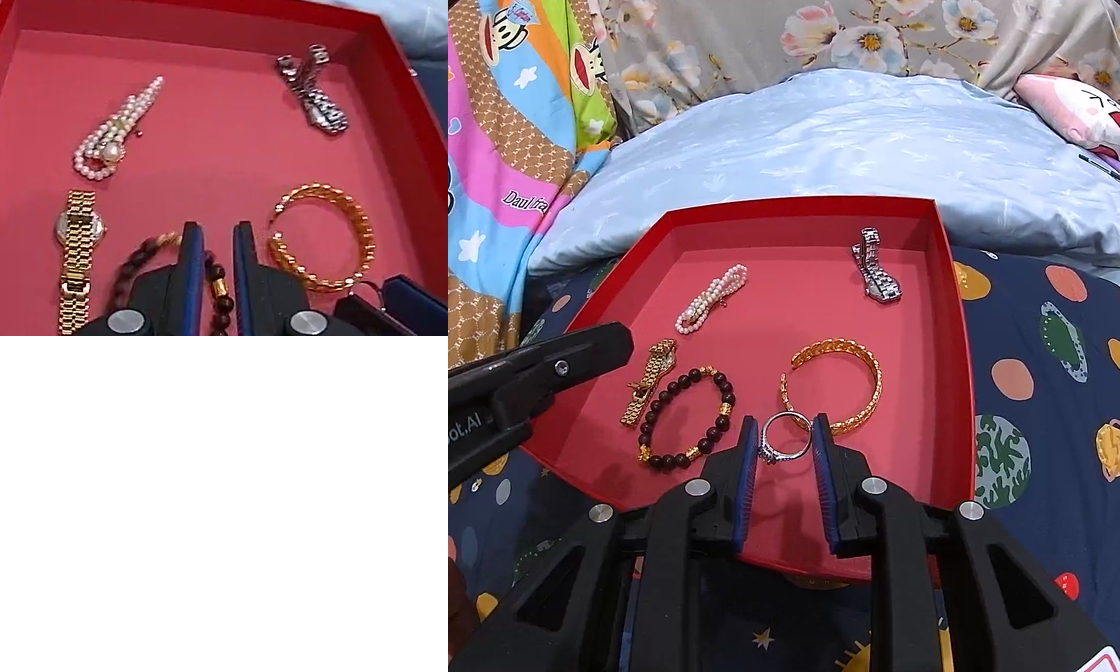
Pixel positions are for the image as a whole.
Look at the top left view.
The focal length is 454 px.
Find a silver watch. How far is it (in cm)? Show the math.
Pixel: (312, 96)
Opposite edges: (301, 59), (326, 135)
Apparent size = √((326 - 301)² + (135 - 59)²) = 80 px
Actual size ≈ 5.0 cm
Distance from the camera = focal length × actual size / apparent size = 454 × 5.0 / 80 = 28.4 cm
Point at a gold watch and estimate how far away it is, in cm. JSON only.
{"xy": [77, 264], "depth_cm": 17.9}
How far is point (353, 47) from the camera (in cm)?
30.9
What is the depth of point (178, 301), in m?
0.09
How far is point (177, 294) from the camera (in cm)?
9.0
